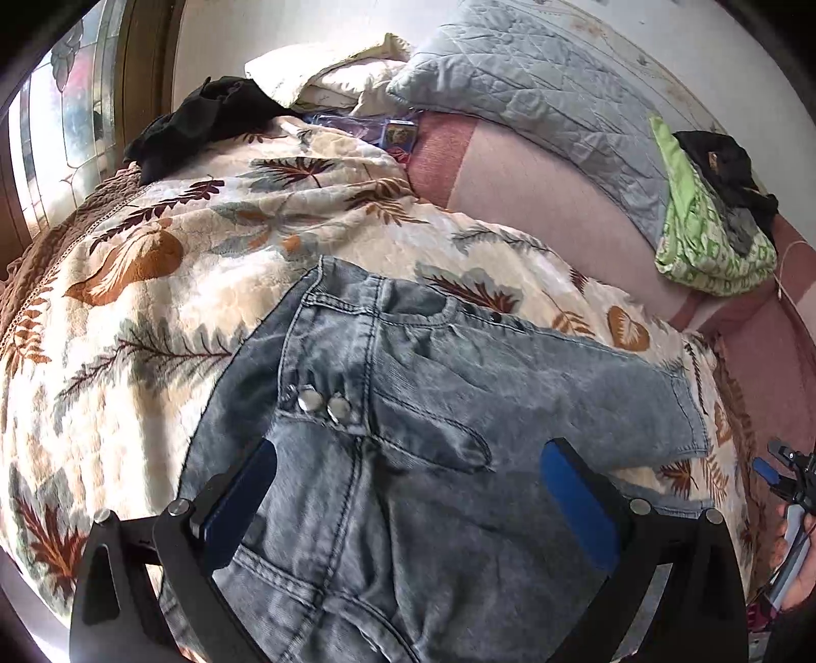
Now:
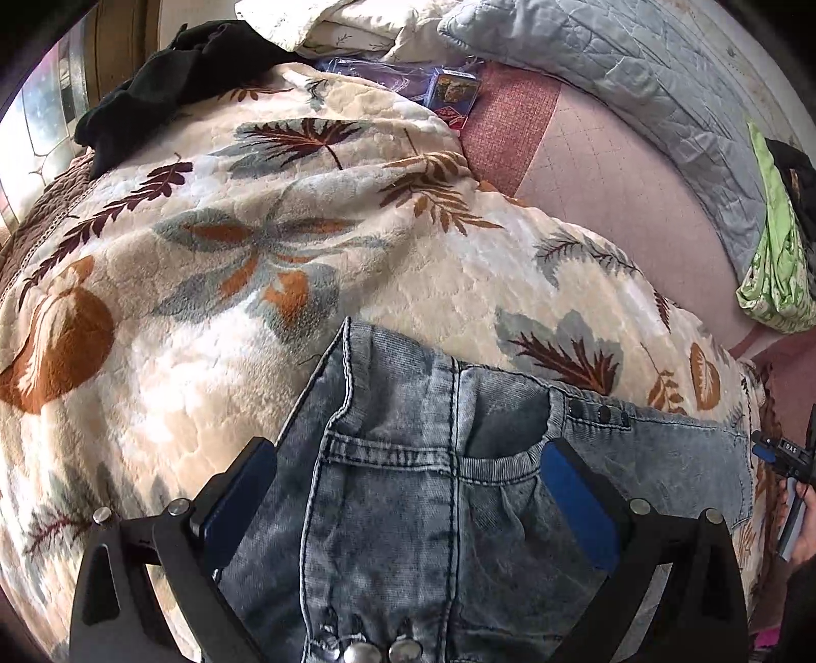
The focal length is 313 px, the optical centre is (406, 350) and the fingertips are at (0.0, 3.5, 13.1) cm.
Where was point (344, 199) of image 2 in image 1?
[322, 204]
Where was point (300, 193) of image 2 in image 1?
[296, 198]
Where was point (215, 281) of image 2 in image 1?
[246, 241]
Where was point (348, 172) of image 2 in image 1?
[325, 189]
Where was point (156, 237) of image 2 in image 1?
[213, 212]
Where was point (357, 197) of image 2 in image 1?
[330, 203]
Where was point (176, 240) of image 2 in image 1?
[225, 216]
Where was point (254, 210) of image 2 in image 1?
[269, 206]
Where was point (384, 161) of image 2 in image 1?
[348, 183]
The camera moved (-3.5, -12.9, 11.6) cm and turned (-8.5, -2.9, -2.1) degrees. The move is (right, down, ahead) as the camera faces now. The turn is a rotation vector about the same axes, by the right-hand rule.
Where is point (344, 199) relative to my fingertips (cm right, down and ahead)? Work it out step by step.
In image 1: (322, 204)
Lens distortion: too large to triangulate
Estimated depth ≈ 22.4 cm
Right of the camera ≈ -4.9 cm
Down from the camera ≈ -12.0 cm
Offset = (right, down, depth) − fingertips = (-4.9, -12.0, 22.4) − (0.0, 3.5, 13.1) = (-4.9, -15.5, 9.3) cm
Would the fingertips close on that exact spot? no
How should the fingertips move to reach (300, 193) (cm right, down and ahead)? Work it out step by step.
In image 1: (296, 198)
Lens distortion: too large to triangulate
Estimated depth ≈ 20.4 cm
Right of the camera ≈ -8.0 cm
Down from the camera ≈ -11.8 cm
Offset = (right, down, depth) − fingertips = (-8.0, -11.8, 20.4) − (0.0, 3.5, 13.1) = (-8.0, -15.3, 7.3) cm
Would the fingertips close on that exact spot? no
